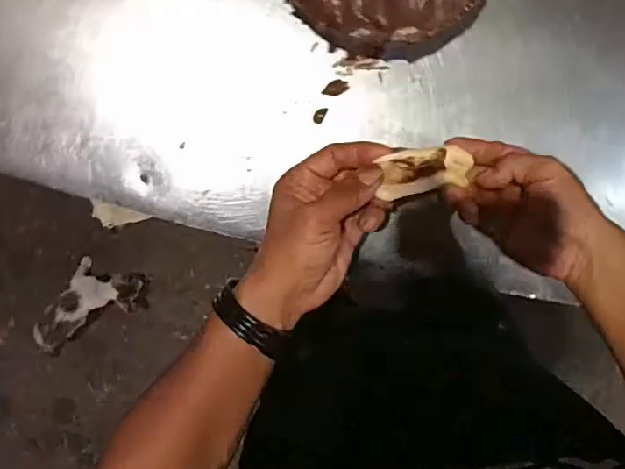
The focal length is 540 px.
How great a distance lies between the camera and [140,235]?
1256 mm

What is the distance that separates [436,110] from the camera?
440 millimetres

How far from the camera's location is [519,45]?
435mm

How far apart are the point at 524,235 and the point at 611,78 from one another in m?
0.211

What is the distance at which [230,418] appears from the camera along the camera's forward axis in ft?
1.162

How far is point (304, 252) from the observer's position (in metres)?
0.345

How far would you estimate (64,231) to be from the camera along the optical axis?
1.223 m

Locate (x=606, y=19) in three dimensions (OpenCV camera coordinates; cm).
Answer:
(28.2, -20.2, 43.2)

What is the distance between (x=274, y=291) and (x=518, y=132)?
0.256 m

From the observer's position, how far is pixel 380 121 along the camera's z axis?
1.444 feet

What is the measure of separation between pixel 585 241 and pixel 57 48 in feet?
1.502

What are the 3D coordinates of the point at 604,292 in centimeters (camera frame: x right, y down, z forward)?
(19.6, 4.4, 32.7)

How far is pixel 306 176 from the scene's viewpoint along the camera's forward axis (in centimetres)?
36.8

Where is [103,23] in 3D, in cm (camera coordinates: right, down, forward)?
(-18.8, -17.7, 42.1)

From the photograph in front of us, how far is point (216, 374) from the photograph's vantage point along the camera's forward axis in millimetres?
344
